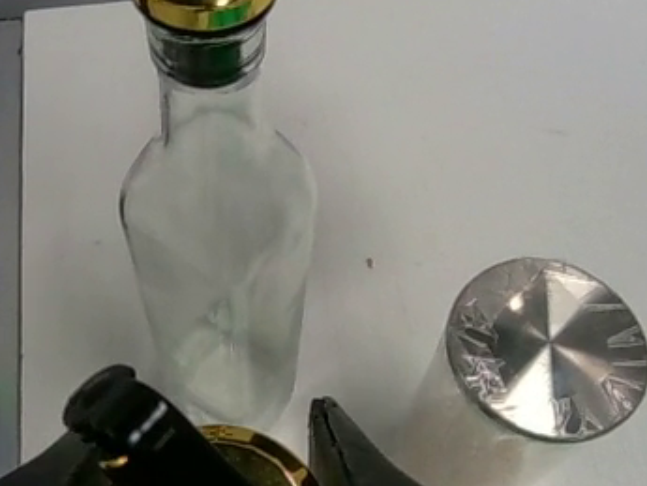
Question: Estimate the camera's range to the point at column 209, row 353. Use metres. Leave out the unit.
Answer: 0.294

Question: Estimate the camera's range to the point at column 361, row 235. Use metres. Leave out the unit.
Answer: 0.461

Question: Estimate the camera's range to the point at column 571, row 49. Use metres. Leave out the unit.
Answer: 0.566

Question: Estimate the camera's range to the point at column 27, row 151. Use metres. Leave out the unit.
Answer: 0.476

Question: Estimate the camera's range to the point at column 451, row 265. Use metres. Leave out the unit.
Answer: 0.454

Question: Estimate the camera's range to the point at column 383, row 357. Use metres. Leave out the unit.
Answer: 0.416

